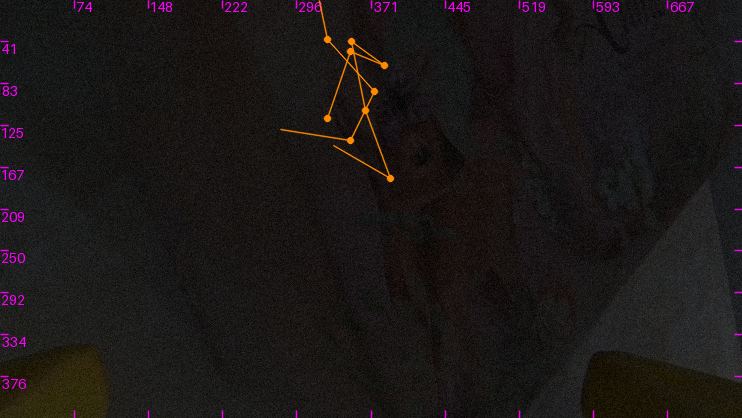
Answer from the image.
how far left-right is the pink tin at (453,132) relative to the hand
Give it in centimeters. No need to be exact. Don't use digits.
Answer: Right: two centimetres.
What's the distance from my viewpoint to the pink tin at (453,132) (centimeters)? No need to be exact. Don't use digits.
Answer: Eleven centimetres.
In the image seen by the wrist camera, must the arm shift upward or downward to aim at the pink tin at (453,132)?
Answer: Up.
